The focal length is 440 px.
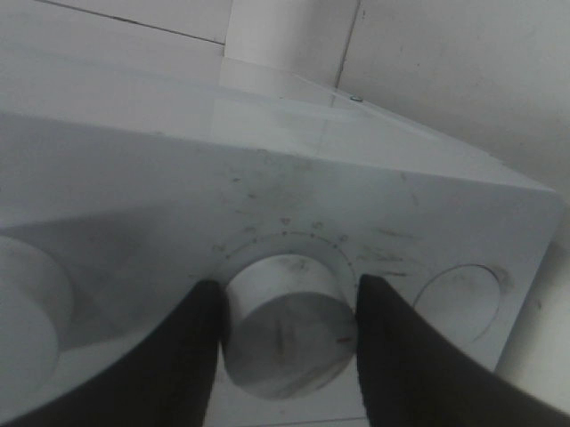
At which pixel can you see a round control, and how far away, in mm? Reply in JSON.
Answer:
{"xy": [27, 303], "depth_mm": 97}

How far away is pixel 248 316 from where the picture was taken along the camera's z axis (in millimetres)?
105

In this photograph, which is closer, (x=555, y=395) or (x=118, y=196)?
(x=118, y=196)

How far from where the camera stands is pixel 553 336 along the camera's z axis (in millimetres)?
173

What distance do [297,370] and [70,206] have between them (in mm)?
67

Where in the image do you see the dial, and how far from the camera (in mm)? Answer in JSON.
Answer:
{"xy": [287, 325], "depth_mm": 108}

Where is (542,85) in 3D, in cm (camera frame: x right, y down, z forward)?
(11.3, -4.8, 19.7)

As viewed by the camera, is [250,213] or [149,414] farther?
[250,213]

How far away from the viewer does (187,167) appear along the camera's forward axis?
0.11 m

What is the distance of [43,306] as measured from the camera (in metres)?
0.10

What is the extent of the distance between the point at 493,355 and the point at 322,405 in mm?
70

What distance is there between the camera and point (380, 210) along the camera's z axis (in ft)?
0.43

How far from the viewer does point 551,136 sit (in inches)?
7.39

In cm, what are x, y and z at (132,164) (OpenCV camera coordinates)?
(-3.5, -0.7, 10.3)

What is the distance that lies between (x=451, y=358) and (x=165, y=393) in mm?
49

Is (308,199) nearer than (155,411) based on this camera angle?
No

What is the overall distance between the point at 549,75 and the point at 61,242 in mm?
199

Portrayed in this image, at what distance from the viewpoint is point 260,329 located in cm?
10.7

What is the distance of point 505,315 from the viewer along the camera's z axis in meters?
0.16
